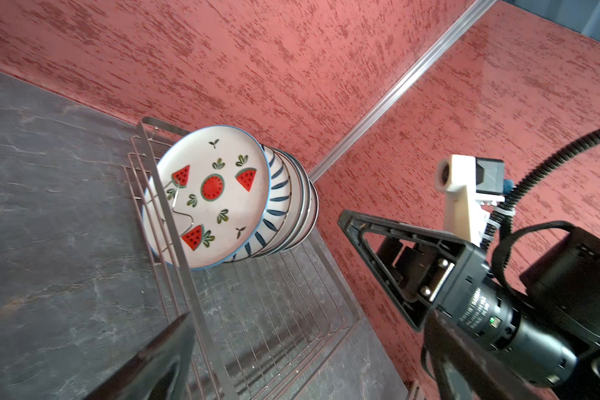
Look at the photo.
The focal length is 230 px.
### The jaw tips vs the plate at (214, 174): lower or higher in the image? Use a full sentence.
The jaw tips are lower in the image.

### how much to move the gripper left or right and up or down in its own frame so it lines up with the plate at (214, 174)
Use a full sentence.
To center the plate at (214, 174) on the tool axis, the gripper moves 14.2 centimetres left and 5.0 centimetres down.

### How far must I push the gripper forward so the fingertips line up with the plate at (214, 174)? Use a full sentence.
Only counting the approach direction, the plate at (214, 174) is forward of the fingertip plane by 27.3 centimetres.

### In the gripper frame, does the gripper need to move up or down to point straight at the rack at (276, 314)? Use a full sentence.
For pointing at the rack at (276, 314), the required vertical shift in gripper coordinates is down.

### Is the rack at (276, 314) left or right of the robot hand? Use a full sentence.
The lateral correction needed for the rack at (276, 314) is to the left.

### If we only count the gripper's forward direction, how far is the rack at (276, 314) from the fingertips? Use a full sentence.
Along the gripper's pointing direction, the rack at (276, 314) lies ahead of the fingertips by 24.1 centimetres.

